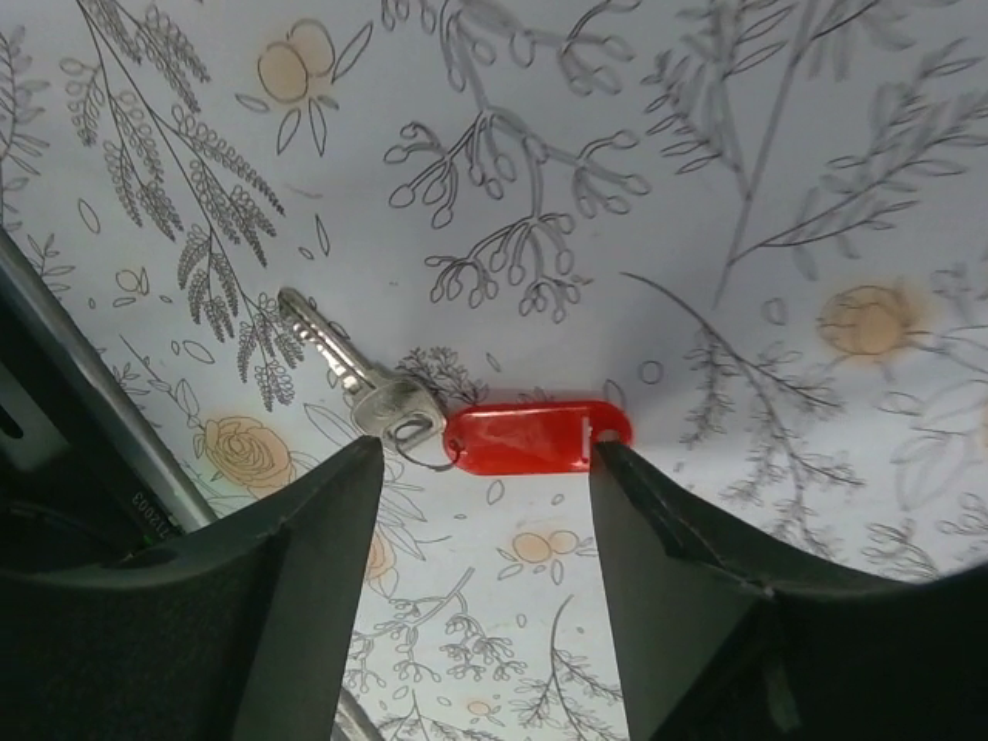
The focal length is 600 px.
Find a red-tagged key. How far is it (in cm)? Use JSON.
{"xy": [544, 436], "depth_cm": 15.4}
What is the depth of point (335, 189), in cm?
12.9
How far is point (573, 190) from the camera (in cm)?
12.4
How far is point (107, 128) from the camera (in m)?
0.128
